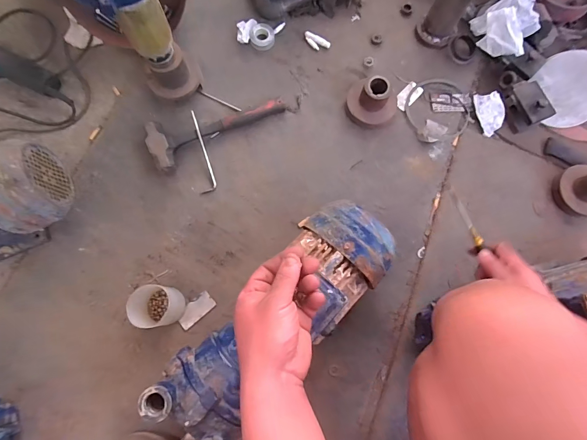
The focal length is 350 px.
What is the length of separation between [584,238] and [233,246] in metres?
0.804

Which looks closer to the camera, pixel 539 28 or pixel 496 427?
pixel 496 427

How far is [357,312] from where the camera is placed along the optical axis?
0.721 m

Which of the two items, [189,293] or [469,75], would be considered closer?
[189,293]

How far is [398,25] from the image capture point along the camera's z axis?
0.899m

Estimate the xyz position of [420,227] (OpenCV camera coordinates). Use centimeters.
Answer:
(28.5, 1.7, 77.6)

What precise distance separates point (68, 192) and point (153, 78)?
31.2 cm

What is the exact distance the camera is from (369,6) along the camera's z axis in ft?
2.966

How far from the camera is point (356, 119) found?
0.828 meters

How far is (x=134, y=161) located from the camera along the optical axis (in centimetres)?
77.5

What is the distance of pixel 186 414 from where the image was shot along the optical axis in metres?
0.524

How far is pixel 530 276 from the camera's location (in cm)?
47.1

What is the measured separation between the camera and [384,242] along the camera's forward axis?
0.588m

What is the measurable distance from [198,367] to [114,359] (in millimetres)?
251

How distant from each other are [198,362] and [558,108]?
101.6 centimetres

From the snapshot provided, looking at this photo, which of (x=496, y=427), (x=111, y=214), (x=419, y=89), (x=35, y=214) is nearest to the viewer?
(x=496, y=427)

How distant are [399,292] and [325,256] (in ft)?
0.828

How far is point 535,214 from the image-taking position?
2.609 feet

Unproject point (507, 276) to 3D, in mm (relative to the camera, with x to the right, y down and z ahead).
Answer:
(291, 77, 470)

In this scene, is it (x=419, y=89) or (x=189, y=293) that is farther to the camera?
(x=419, y=89)

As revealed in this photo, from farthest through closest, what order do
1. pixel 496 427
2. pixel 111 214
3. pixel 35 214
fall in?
pixel 111 214 > pixel 35 214 > pixel 496 427

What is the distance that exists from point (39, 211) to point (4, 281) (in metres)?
0.206

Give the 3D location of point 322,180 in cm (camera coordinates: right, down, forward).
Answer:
(6.8, -9.1, 80.2)
